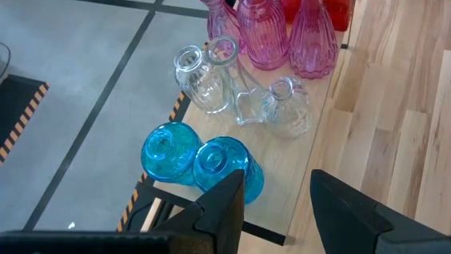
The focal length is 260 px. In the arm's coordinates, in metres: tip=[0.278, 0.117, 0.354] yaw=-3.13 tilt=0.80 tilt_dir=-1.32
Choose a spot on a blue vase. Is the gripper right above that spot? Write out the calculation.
Blue vase: at (173, 143)
Where the gripper would land: (315, 234)
Offset right in the image ≈ -0.133 m
Offset up in the image ≈ 0.080 m
Image right, in the arm's axes = (cos(yaw), sin(yaw)) = (cos(-3.13), sin(-3.13)) = (-1.000, -0.012)
Image up, in the arm's axes = (-sin(yaw), cos(yaw)) = (0.012, -1.000)
Move = offset right × image right + offset up × image up = -0.133 × (-1.000, -0.012) + 0.080 × (0.012, -1.000) = (0.134, -0.078) m
Goal = tip + move = (0.278, 0.117) + (0.134, -0.078) = (0.412, 0.039) m
Length of the move = √(0.134² + (-0.078)²) = 0.155 m
Lined up (within 0.02 m)? 0.155 ≥ 0.02, so no
